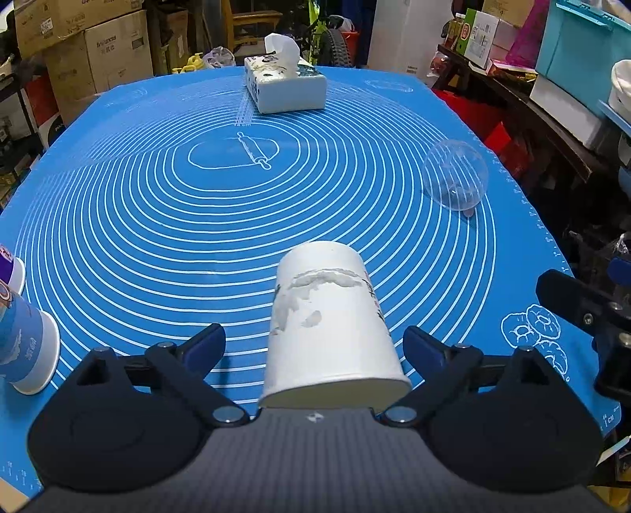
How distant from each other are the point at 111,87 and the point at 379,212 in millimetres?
1086

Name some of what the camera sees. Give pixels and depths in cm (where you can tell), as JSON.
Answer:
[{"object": "blue mat", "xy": [158, 221], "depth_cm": 22.2}, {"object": "white tissue box", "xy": [286, 83], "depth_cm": 31.8}, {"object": "clear plastic cup", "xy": [456, 178]}, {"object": "white paper cup", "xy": [331, 328], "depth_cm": 10.7}]

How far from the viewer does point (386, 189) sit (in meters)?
0.265

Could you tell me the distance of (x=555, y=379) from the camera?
0.060 meters

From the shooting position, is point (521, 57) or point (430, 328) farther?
point (521, 57)

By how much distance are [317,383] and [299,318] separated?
0.105ft

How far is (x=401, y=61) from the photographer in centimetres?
119.3

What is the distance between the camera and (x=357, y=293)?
125 millimetres

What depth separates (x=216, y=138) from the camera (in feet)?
0.999

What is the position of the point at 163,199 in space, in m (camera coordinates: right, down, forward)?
(-0.138, -0.053, 0.239)

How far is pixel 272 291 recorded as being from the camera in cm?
19.1

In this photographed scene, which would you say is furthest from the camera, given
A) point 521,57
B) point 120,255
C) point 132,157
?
point 521,57

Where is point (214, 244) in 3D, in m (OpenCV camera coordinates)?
(-0.076, -0.010, 0.212)

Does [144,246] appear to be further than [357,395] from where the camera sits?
Yes

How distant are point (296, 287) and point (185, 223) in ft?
0.462

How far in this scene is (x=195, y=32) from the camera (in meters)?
1.333

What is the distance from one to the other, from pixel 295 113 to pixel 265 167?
0.129 metres

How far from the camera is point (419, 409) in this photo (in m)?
0.060
